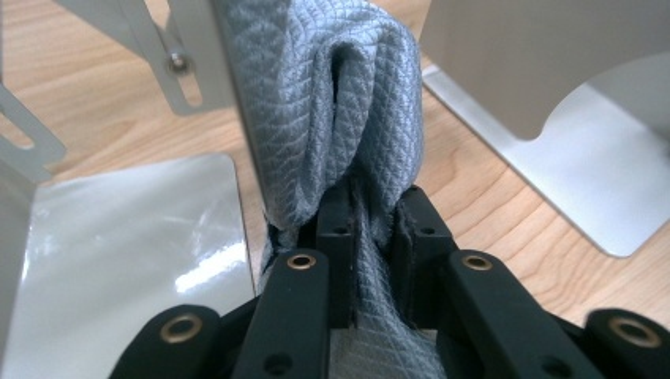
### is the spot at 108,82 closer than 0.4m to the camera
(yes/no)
Yes

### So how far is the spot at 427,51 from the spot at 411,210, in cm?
Roughly 15.6cm

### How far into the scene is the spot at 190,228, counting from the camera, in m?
Roughly 0.147m

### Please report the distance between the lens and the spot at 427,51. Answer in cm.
Roughly 20.8cm

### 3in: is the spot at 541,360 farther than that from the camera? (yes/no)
No

